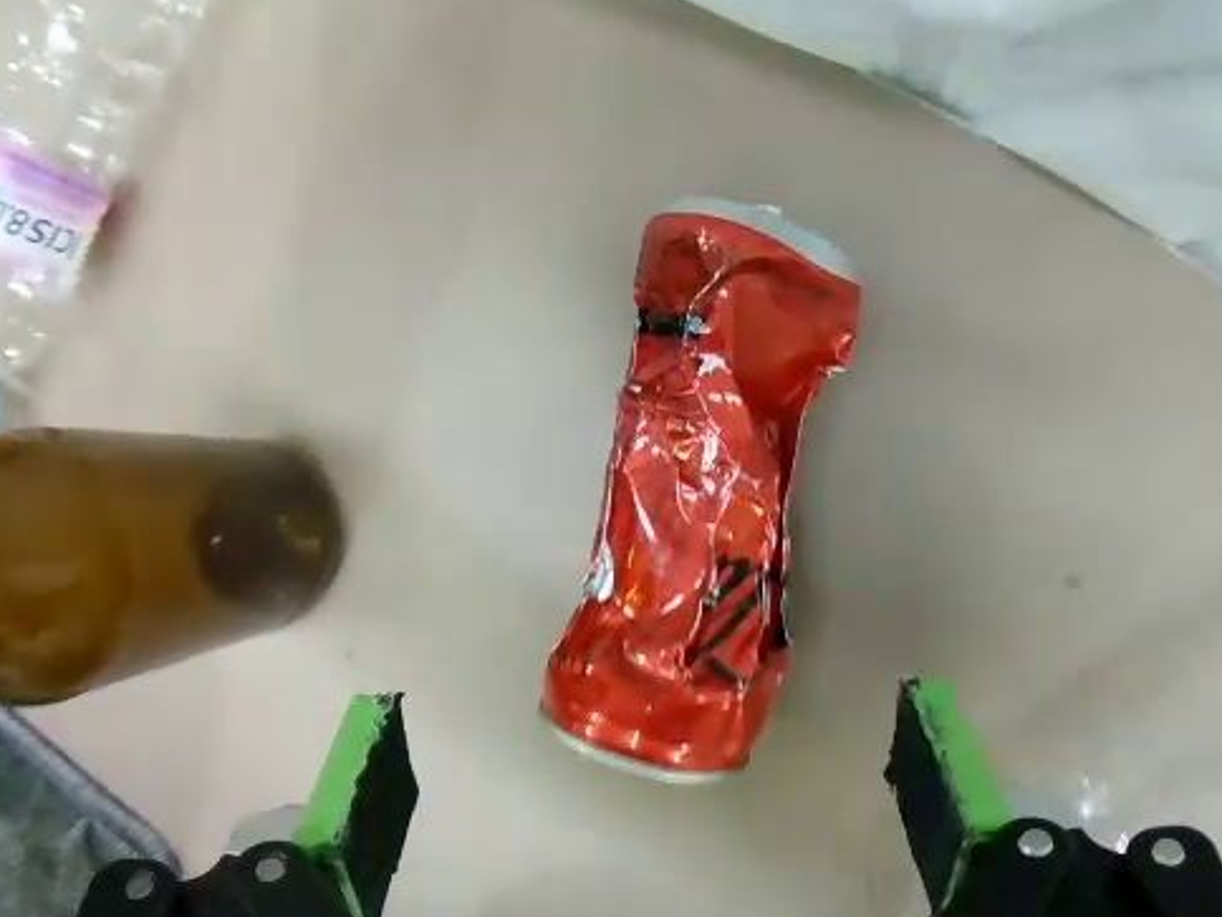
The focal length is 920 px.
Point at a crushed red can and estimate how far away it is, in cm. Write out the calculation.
Pixel: (665, 673)
Edges: (643, 769), (769, 207)
Size in the image = √((769 − 643)² + (769 − 207)²) = 576 px
Real size ≈ 12.6 cm
Distance from the camera = focal length × real size / size in the image = 920 × 12.6 / 576 = 20.1 cm
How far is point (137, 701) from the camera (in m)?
0.254
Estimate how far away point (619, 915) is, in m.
0.235
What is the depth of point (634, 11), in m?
0.241
